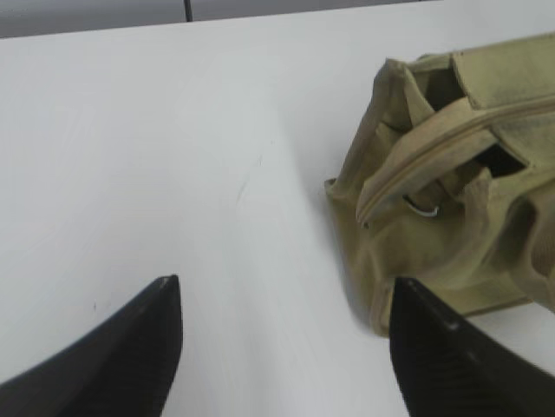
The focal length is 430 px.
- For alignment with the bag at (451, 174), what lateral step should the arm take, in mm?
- right 92 mm
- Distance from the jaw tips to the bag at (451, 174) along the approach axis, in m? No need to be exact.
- 0.12 m
